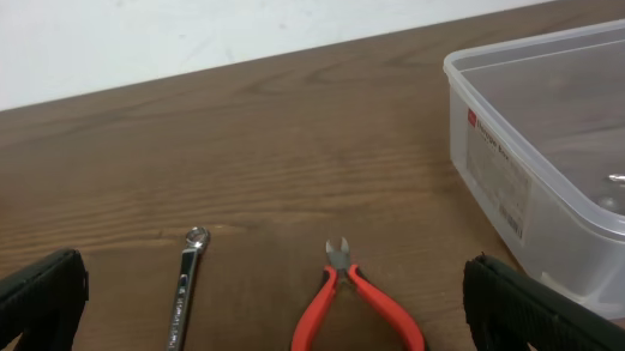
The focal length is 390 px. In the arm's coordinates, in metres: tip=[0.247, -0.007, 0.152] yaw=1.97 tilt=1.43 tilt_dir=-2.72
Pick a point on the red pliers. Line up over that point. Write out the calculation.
Red pliers: at (343, 271)
Going straight down, the gripper lands: below the picture
Error right in the picture ≈ 0.021 m
Error up in the picture ≈ 0.116 m
Picture right, in the arm's axes = (cos(yaw), sin(yaw)) = (cos(1.97), sin(1.97)) = (-0.389, 0.921)
Picture up, in the arm's axes = (-sin(yaw), cos(yaw)) = (-0.921, -0.389)
Move = error right * picture right + error up * picture up = 0.021 * (-0.389, 0.921) + 0.116 * (-0.921, -0.389) = (-0.115, -0.026) m
New position = tip + move = (0.247, -0.007) + (-0.115, -0.026) = (0.132, -0.033) m
Distance to move = sqrt((-0.115)^2 + (-0.026)^2) = 0.118 m
Already lined up (within 0.02 m)? 0.118 >= 0.02, so no
